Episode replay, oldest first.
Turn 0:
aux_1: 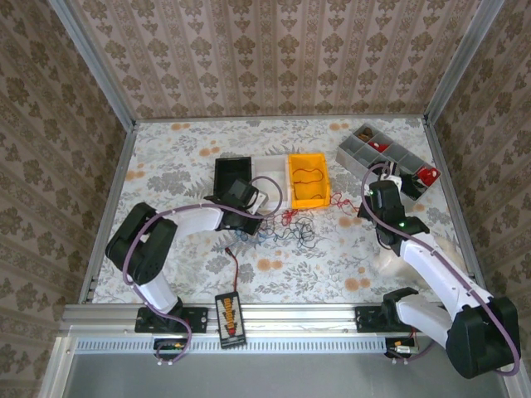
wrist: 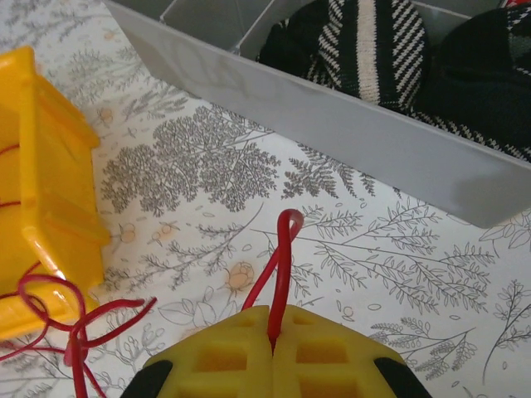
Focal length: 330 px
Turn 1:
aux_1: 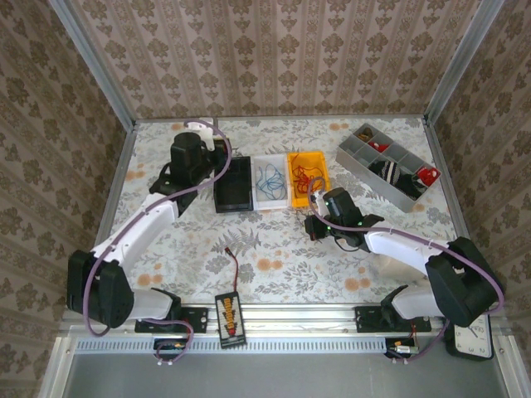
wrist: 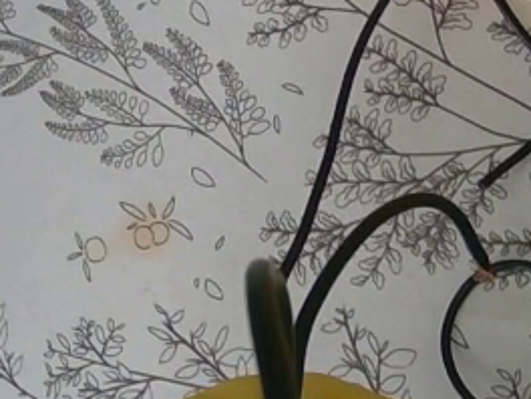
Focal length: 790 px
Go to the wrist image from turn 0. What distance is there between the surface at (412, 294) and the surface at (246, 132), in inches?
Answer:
Around 6.6 inches, point to point.
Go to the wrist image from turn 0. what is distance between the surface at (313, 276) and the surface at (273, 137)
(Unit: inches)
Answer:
Approximately 4.4 inches.
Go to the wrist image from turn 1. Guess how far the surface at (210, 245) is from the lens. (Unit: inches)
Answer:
Depth: 6.6 inches.
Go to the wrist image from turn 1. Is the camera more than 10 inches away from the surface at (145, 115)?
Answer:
No.
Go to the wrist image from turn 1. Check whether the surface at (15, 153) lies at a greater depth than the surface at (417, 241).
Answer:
Yes.
